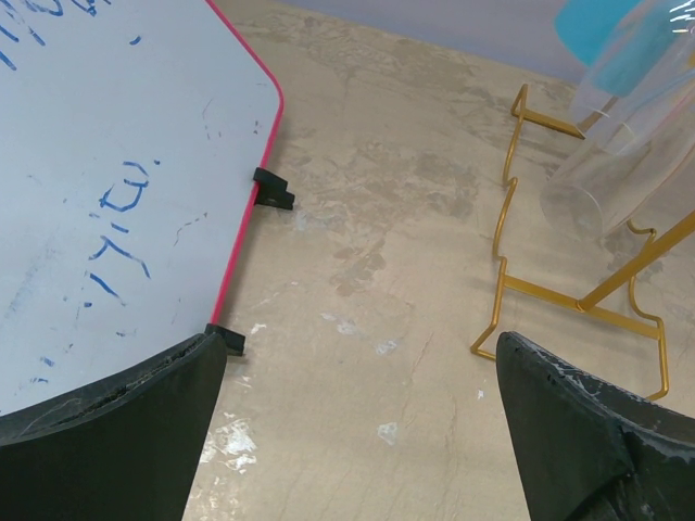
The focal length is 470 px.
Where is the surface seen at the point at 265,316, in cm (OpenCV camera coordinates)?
(-6.7, 4.7, 39.3)

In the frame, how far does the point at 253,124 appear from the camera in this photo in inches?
17.21

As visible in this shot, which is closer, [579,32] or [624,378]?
[579,32]

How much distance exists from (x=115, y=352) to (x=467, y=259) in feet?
1.006

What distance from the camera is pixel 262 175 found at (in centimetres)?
41.8

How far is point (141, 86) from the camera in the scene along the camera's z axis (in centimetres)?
34.0

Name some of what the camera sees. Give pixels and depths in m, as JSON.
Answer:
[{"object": "whiteboard", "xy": [78, 163], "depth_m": 0.292}]

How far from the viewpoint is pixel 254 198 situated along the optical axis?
16.46 inches

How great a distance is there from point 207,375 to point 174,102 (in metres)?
0.286

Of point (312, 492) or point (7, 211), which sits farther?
point (312, 492)

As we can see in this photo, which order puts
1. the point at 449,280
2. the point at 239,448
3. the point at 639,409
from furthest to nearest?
1. the point at 449,280
2. the point at 239,448
3. the point at 639,409

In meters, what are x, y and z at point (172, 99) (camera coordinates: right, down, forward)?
(-0.131, -0.121, 0.361)

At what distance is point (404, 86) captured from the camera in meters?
0.576

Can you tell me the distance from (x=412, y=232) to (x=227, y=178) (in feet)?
0.588

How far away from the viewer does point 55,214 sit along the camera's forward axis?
0.276 metres

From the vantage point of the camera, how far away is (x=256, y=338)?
38.2 cm

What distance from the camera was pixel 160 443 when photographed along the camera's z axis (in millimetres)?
108

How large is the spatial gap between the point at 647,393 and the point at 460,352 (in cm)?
17.6
